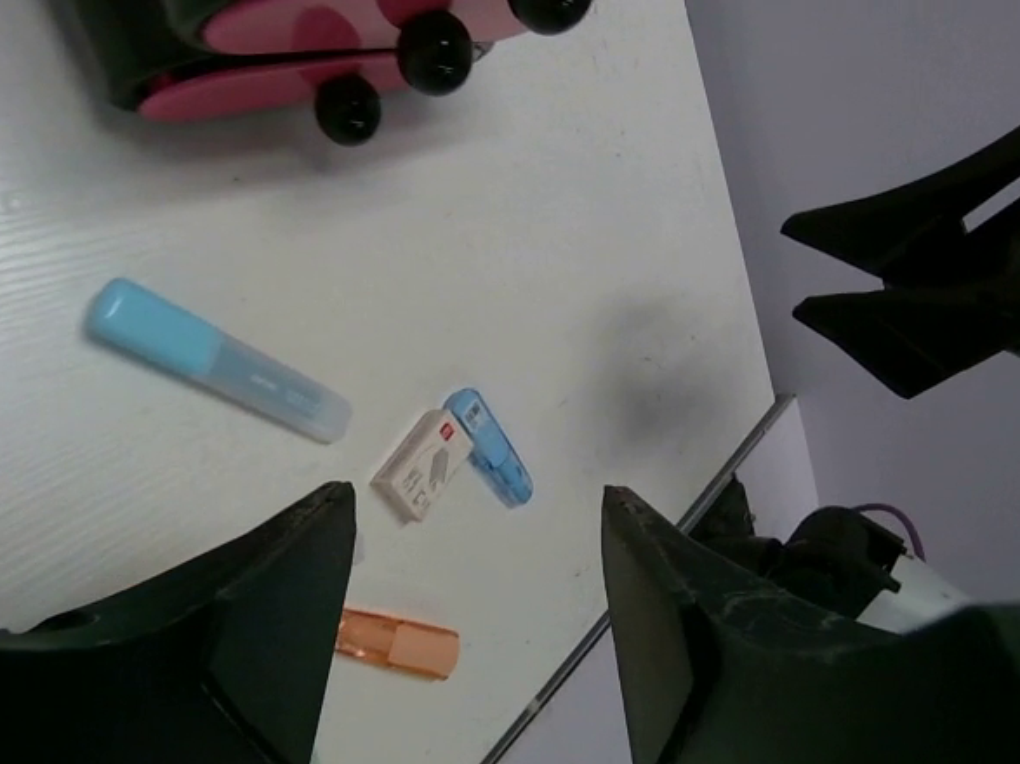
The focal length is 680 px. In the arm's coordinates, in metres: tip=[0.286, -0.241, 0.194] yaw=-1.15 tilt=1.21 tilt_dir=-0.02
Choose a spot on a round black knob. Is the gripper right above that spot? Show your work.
Round black knob: pixel (433, 44)
Spot straight below the gripper: (146, 499)
Gap right in the image ≈ 0.050 m
Gap up in the image ≈ 0.171 m
Image right, in the arm's axes = (cos(yaw), sin(yaw)) = (cos(-1.15), sin(-1.15)) = (0.408, -0.913)
Image up, in the arm's axes = (-sin(yaw), cos(yaw)) = (0.913, 0.408)
Move = gap right × image right + gap up × image up = 0.050 × (0.408, -0.913) + 0.171 × (0.913, 0.408) = (0.177, 0.024) m
Goal = tip + move = (0.286, -0.241) + (0.177, 0.024) = (0.463, -0.217) m
Distance to move = √(0.177² + 0.024²) = 0.179 m
Lined up (within 0.02 m)? 0.179 ≥ 0.02, so no
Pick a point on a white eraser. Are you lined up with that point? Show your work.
White eraser: pixel (437, 447)
Spot straight below the gripper: (146, 499)
Gap right in the image ≈ 0.140 m
Gap up in the image ≈ 0.029 m
Image right, in the arm's axes = (cos(yaw), sin(yaw)) = (cos(-1.15), sin(-1.15)) = (0.408, -0.913)
Image up, in the arm's axes = (-sin(yaw), cos(yaw)) = (0.913, 0.408)
Move = gap right × image right + gap up × image up = 0.140 × (0.408, -0.913) + 0.029 × (0.913, 0.408) = (0.084, -0.116) m
Goal = tip + move = (0.286, -0.241) + (0.084, -0.116) = (0.370, -0.357) m
Distance to move = √(0.084² + (-0.116)²) = 0.143 m
Lined up (within 0.02 m)? 0.143 ≥ 0.02, so no
